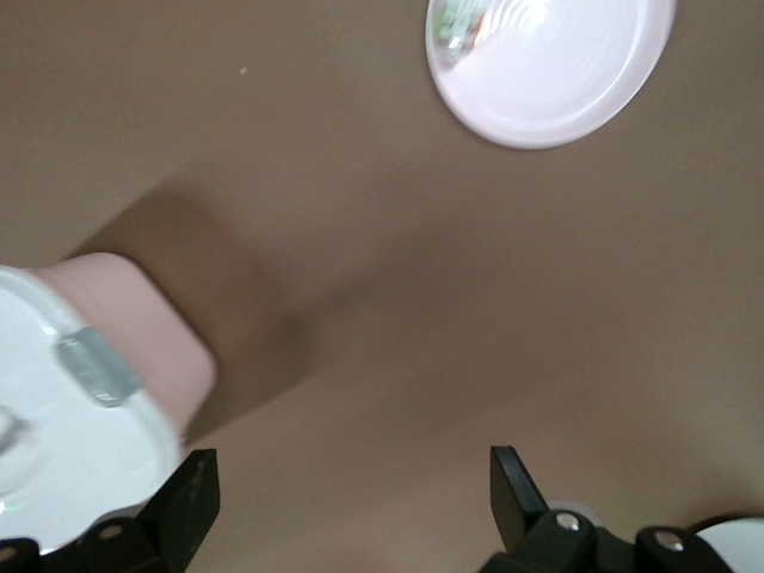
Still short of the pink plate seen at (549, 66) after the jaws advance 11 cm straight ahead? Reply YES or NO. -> YES
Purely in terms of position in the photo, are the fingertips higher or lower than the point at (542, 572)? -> higher
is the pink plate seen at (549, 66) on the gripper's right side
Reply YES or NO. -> YES
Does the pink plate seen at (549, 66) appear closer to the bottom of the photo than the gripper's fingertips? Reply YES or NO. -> NO
